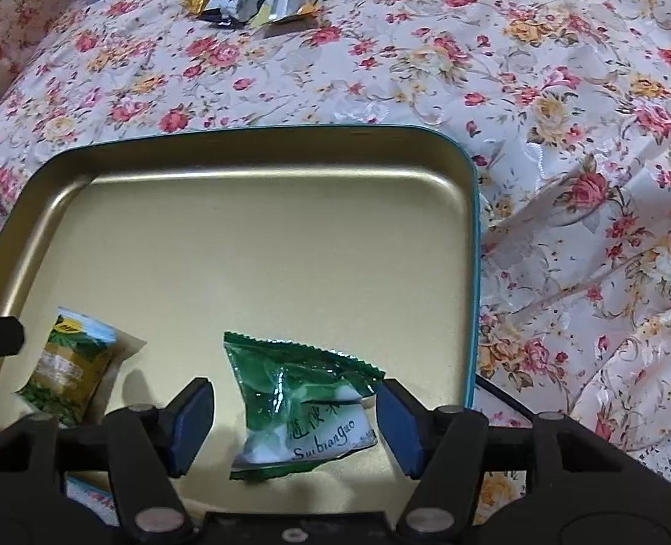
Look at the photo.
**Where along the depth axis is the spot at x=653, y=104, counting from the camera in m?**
That's 0.227 metres.

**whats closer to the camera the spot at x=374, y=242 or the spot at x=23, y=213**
Going with the spot at x=374, y=242.

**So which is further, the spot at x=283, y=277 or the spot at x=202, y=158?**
Farther: the spot at x=202, y=158

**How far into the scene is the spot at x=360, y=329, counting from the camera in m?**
Somewhere near 0.224 metres.

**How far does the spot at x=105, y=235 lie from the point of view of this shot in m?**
0.287 metres, roughly.

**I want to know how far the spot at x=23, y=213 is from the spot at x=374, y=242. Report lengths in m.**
My estimate is 0.258 metres.

